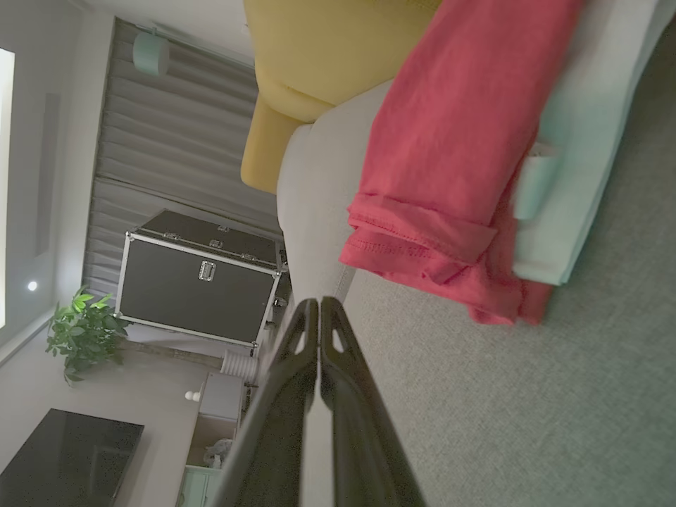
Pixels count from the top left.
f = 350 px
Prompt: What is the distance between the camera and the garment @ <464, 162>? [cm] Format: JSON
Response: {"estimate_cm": 15.3}

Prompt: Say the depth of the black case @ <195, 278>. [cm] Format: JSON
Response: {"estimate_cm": 260.5}

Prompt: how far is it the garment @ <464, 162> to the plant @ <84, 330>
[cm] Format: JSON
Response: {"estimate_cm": 353.3}

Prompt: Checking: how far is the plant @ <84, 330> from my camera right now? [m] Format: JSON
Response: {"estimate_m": 2.790}

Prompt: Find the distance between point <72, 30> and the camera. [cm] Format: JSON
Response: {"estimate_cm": 281.4}

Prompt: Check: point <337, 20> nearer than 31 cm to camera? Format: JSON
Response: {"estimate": false}

